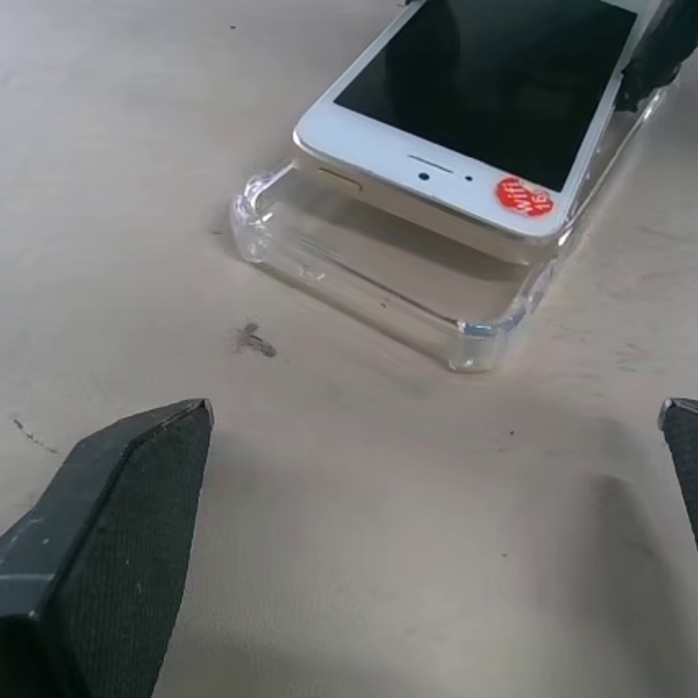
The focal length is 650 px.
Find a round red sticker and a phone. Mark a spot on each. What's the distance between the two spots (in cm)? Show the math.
Round red sticker: pixel (534, 203), depth ≈ 12.0 cm
Phone: pixel (462, 126), depth ≈ 13.1 cm
Offset across the image ≈ 2.3 cm
Depth offset = 13.1 − 12.0 = 1.1 cm
Total distance = √(offset across the image² + depth offset²) = √(2.3² + 1.1²) = 2.5 cm
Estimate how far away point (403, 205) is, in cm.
12.3
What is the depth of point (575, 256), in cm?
13.3
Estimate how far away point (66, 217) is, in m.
0.122
